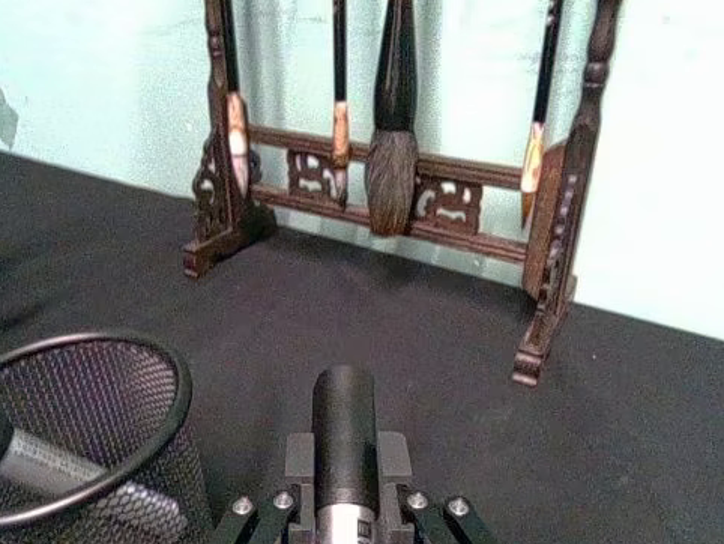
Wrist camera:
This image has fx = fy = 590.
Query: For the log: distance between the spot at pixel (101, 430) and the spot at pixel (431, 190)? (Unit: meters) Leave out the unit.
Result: 0.235
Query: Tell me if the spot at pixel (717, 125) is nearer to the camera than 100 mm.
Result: No
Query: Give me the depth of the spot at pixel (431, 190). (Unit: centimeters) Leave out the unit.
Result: 37.3
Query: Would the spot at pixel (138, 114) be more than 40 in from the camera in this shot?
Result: No
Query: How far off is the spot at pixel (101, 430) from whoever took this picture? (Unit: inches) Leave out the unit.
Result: 9.2
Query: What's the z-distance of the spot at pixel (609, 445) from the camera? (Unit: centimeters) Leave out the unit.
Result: 29.9
